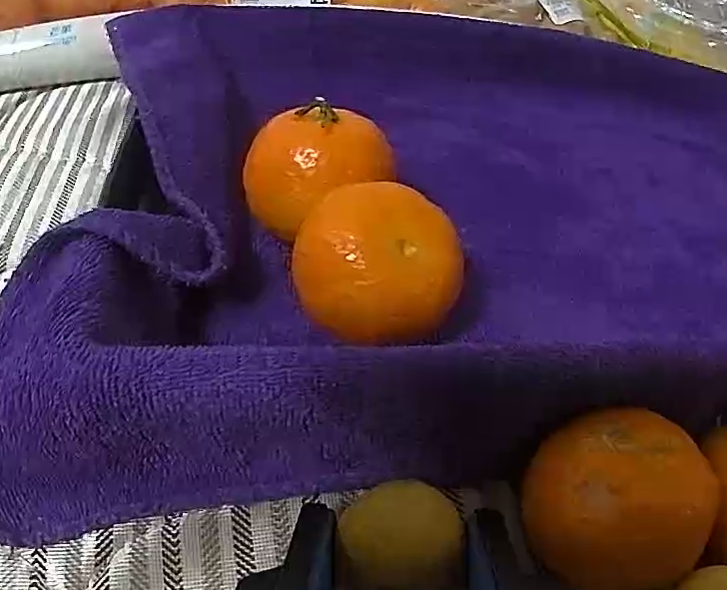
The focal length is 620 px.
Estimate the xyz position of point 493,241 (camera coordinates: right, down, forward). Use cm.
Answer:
(4.1, -1.8, 19.4)

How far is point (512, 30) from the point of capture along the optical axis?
26.9cm

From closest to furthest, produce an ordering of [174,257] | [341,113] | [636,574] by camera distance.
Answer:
[636,574]
[174,257]
[341,113]

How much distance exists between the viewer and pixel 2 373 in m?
0.11

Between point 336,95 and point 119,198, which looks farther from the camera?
point 336,95

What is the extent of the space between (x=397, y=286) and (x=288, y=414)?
40 millimetres

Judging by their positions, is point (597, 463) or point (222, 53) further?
point (222, 53)

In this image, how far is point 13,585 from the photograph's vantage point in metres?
0.10

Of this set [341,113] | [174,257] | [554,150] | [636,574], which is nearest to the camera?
[636,574]

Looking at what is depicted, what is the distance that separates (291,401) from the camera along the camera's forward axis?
111 mm

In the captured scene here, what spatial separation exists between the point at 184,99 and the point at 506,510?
158mm

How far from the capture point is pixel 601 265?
0.19m

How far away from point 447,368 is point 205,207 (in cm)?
8.6

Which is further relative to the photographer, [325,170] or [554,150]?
[554,150]

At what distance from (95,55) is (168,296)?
0.18m

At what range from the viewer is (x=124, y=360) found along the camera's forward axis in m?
0.10

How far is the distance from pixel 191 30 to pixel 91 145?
6.1 centimetres

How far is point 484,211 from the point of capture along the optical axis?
0.673ft

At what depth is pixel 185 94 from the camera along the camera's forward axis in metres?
0.19

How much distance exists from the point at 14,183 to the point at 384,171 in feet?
0.48

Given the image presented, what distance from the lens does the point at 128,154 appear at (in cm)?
16.2

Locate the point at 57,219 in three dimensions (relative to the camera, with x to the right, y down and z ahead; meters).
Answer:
(-0.105, -0.028, 0.192)

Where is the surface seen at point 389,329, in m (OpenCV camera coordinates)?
(0.006, 0.008, 0.138)
